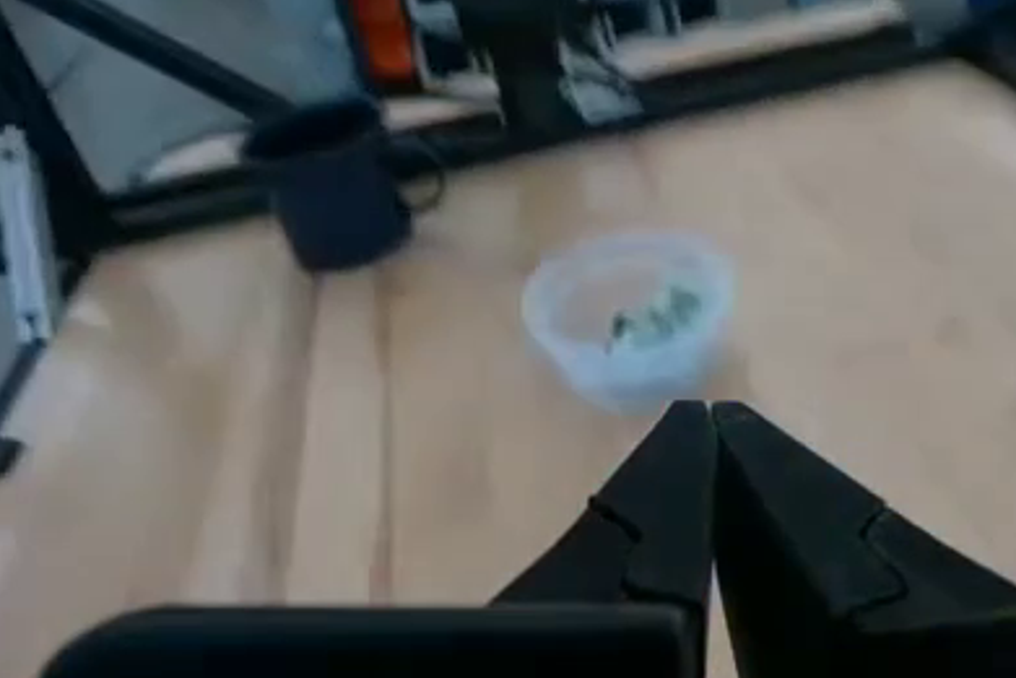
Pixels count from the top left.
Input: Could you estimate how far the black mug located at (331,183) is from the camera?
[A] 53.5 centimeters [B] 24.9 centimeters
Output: [A]
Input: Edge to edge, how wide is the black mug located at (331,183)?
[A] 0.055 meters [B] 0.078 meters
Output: [B]
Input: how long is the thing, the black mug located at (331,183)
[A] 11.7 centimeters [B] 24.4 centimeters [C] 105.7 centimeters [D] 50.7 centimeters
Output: [A]
